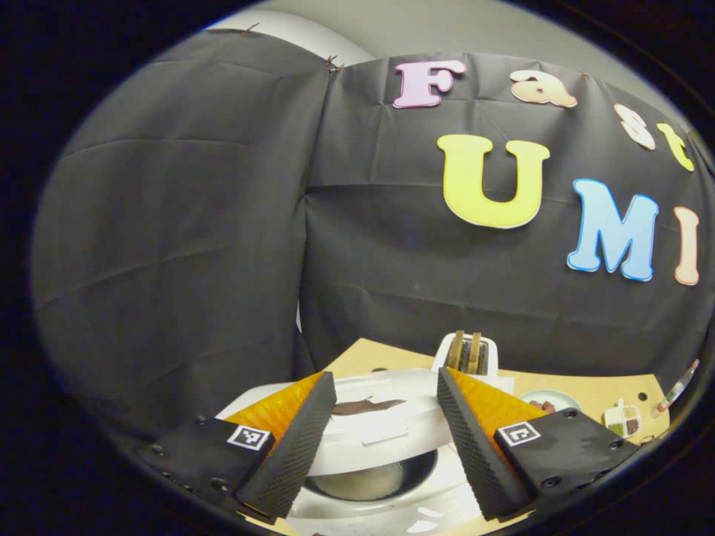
Please tell me the depth of point (372, 167) as seen from the camera. Reply in plain English. Answer: Roughly 73.4 cm from the viewpoint.
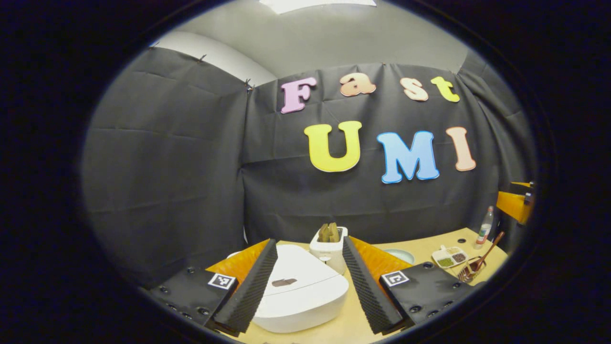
Please tell me the depth of the white toaster located at (330, 247) as seen from the camera. Reply in plain English. Answer: Roughly 46.2 cm from the viewpoint.
